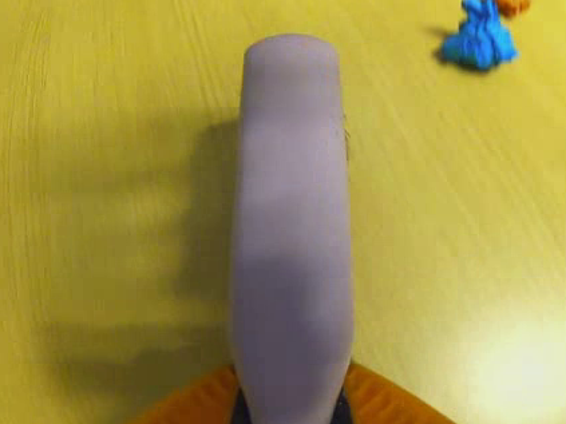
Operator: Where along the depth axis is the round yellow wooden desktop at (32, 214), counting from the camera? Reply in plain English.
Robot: About 22.0 cm.
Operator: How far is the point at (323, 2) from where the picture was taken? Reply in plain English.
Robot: About 25.8 cm from the camera.
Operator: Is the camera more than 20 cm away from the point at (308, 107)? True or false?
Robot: False.
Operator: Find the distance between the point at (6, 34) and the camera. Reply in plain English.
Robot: It's roughly 27.5 cm from the lens.
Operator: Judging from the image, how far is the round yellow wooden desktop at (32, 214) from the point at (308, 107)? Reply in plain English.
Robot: The distance is about 18.3 cm.
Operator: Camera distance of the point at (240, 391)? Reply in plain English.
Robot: That's 12.1 cm.
